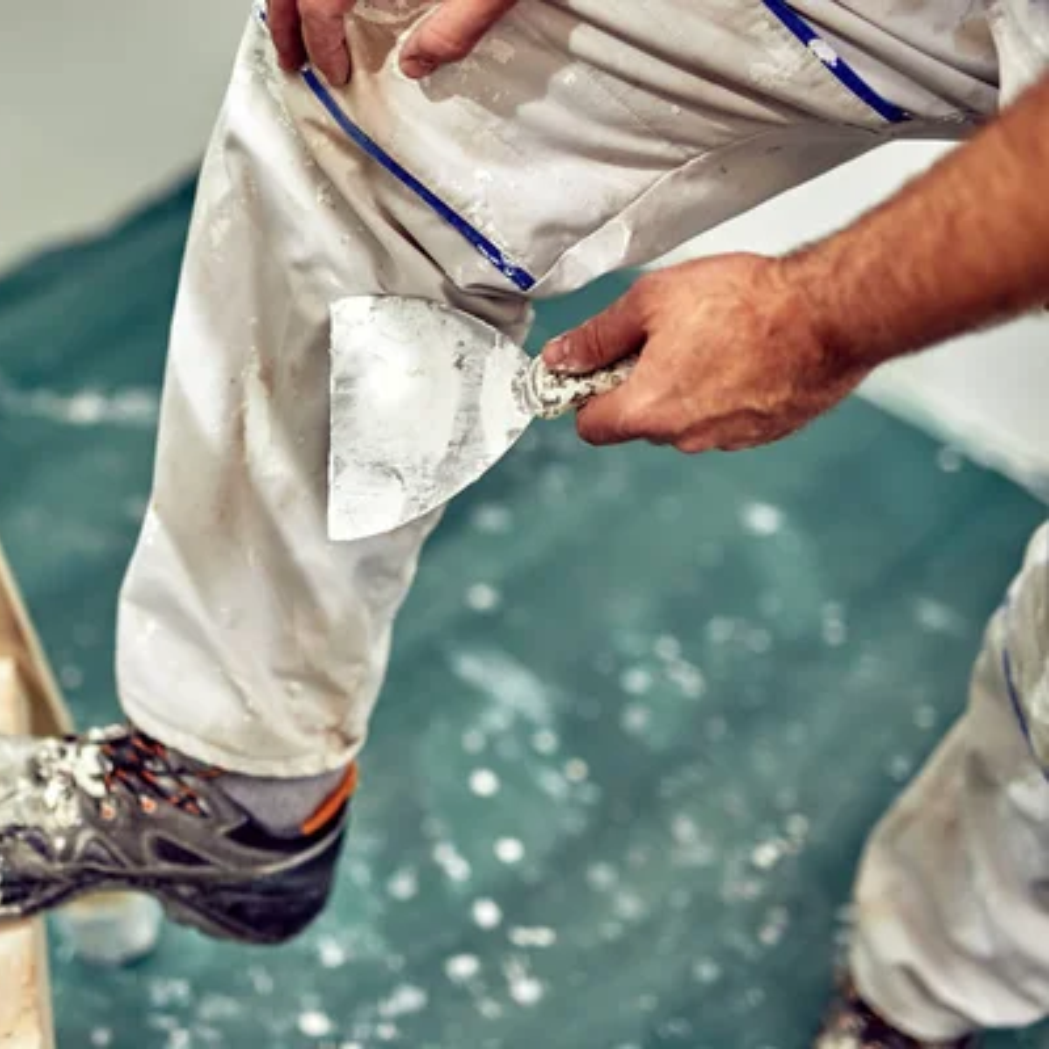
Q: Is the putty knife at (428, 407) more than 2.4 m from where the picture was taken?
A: No.
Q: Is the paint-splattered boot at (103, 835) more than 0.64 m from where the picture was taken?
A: Yes.
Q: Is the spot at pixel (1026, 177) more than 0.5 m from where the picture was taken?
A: Yes.
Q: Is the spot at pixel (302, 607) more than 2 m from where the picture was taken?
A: No.
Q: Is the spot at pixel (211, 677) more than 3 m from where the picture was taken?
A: No.
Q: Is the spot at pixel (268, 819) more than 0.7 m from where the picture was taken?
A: Yes.
